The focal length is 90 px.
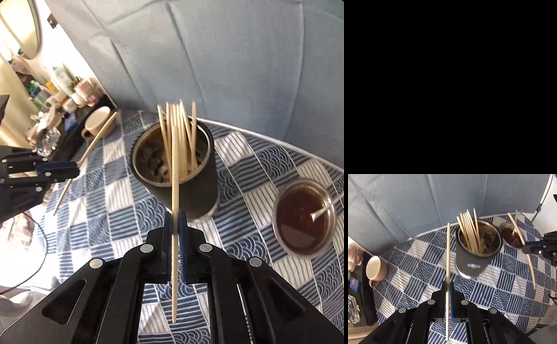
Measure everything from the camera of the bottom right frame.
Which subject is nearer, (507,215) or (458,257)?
(458,257)

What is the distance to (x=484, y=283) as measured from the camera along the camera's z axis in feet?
0.981

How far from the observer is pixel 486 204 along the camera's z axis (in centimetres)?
34.1

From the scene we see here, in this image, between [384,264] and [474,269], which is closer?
[474,269]

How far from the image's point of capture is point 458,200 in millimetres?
289

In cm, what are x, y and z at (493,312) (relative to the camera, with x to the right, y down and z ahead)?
(3.5, 4.4, 6.3)

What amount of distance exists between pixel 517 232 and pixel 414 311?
1.598ft

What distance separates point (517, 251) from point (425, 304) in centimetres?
42.6

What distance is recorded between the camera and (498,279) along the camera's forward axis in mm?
302

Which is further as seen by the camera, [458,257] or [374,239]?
[374,239]

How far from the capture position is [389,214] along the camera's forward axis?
23.1 centimetres

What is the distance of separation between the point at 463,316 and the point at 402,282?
0.315m

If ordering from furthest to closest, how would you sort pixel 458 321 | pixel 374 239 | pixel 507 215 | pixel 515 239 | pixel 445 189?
pixel 507 215 → pixel 515 239 → pixel 374 239 → pixel 445 189 → pixel 458 321

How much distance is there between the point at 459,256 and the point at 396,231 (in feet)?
0.895

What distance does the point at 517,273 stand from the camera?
305 millimetres

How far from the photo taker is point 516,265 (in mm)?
320

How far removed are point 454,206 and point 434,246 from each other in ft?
0.587

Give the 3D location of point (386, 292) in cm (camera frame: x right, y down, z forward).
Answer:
(-27.0, 13.8, 28.9)

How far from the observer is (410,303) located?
0.902 ft

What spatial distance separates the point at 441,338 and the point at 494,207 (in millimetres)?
585

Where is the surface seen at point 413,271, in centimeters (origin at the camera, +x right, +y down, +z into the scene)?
(-14.7, 4.6, 32.5)

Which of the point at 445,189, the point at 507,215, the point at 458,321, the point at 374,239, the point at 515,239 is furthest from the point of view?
the point at 507,215

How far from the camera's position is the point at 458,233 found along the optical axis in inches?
7.56
